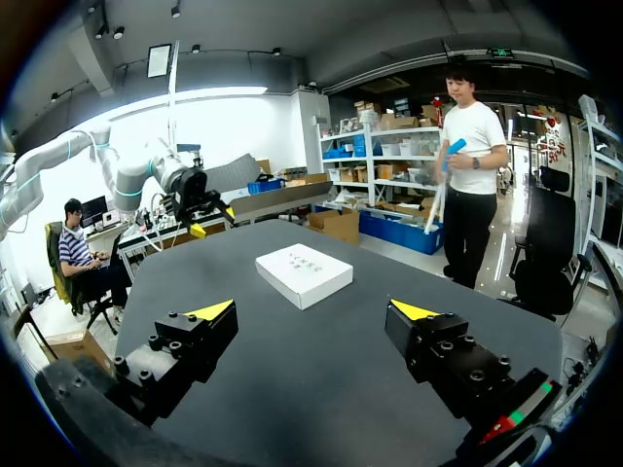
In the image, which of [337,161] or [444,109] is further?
[337,161]

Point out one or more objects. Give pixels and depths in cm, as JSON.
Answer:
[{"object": "box", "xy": [303, 274], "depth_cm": 41.4}]

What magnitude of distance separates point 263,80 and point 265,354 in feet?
13.435

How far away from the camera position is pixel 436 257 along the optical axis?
1.924 meters

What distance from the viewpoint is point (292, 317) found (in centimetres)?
34.7

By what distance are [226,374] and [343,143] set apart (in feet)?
12.644

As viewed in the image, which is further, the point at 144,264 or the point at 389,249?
the point at 389,249

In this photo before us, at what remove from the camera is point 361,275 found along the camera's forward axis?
45.7 cm

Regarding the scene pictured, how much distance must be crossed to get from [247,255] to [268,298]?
0.839 ft

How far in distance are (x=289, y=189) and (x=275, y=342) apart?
2.022 meters

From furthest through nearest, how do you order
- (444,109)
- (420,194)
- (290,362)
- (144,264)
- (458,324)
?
(420,194), (444,109), (144,264), (290,362), (458,324)

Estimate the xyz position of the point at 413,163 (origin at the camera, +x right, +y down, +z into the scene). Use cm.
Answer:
(146.1, -103.1, 264.7)

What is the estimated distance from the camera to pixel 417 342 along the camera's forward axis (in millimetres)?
69

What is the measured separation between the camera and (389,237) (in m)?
2.424

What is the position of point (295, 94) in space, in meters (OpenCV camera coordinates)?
(-0.364, -2.744, 3.367)

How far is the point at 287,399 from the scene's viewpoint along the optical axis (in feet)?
0.626

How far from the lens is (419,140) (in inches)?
90.22

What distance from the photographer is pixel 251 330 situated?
1.043 ft
